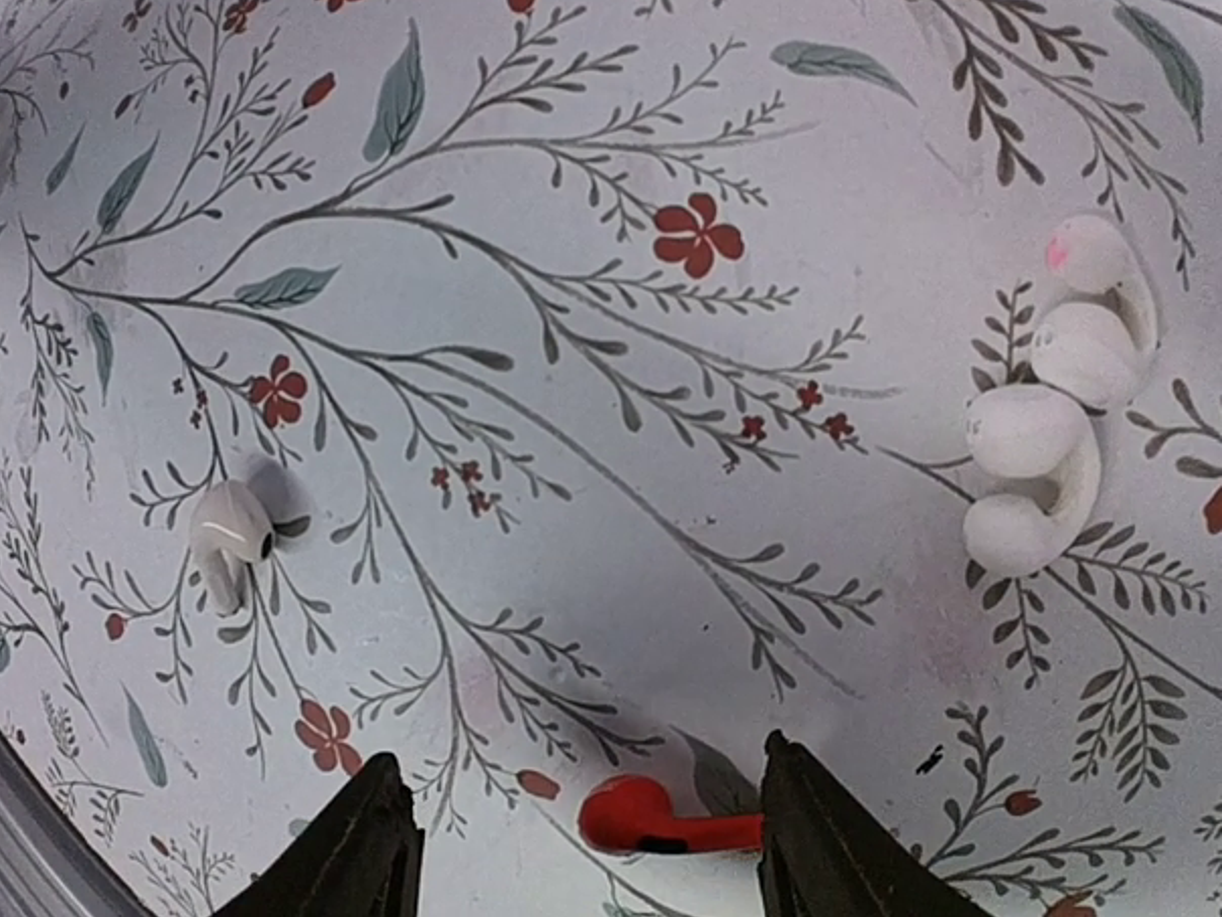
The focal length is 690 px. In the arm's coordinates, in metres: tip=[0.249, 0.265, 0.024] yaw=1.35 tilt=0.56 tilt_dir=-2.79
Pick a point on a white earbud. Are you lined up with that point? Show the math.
White earbud: at (231, 535)
Going straight down, the gripper lands at: (618, 736)
Offset right in the picture: about -0.074 m
Offset up in the picture: about 0.034 m
Picture right, in the arm's axes = (cos(yaw), sin(yaw)) = (cos(1.35), sin(1.35)) = (0.219, 0.976)
Picture up, in the arm's axes = (-sin(yaw), cos(yaw)) = (-0.976, 0.219)
Move = offset right * picture right + offset up * picture up = -0.074 * (0.219, 0.976) + 0.034 * (-0.976, 0.219) = (-0.049, -0.065) m
New position = tip + move = (0.249, 0.265) + (-0.049, -0.065) = (0.200, 0.200) m
Distance to move = sqrt((-0.049)^2 + (-0.065)^2) = 0.081 m
Lined up (within 0.02 m)? 0.081 >= 0.02, so no
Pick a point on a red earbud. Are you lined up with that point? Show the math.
Red earbud: at (626, 814)
Going straight down, the gripper lands at: (618, 736)
Offset right in the picture: about 0.003 m
Offset up in the picture: about -0.013 m
Picture right, in the arm's axes = (cos(yaw), sin(yaw)) = (cos(1.35), sin(1.35)) = (0.219, 0.976)
Picture up, in the arm's axes = (-sin(yaw), cos(yaw)) = (-0.976, 0.219)
Move = offset right * picture right + offset up * picture up = 0.003 * (0.219, 0.976) + (-0.013) * (-0.976, 0.219) = (0.013, 0.000) m
New position = tip + move = (0.249, 0.265) + (0.013, 0.000) = (0.262, 0.265) m
Distance to move = sqrt(0.013^2 + 0.000^2) = 0.013 m
Lined up (within 0.02 m)? 0.013 < 0.02, so yes
